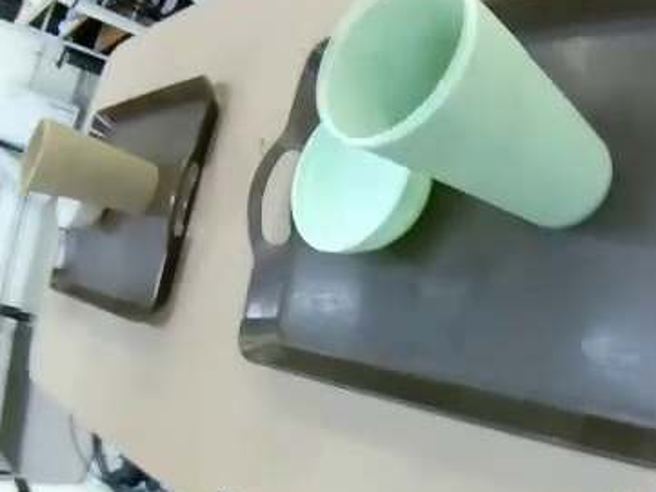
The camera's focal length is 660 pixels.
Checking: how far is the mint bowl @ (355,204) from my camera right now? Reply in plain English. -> The depth of the mint bowl @ (355,204) is 0.465 metres.
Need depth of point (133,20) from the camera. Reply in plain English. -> From the viewpoint of this photo, point (133,20) is 3.117 metres away.
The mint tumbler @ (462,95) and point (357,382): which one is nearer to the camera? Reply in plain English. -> Out of the mint tumbler @ (462,95) and point (357,382), closest to the camera is the mint tumbler @ (462,95).
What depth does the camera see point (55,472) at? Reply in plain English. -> Point (55,472) sits 3.115 metres from the camera.
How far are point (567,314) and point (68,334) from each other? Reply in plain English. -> A straight line from point (567,314) to point (68,334) would be 0.772 metres long.
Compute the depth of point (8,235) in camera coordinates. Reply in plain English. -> The estimated depth of point (8,235) from the camera is 4.008 metres.
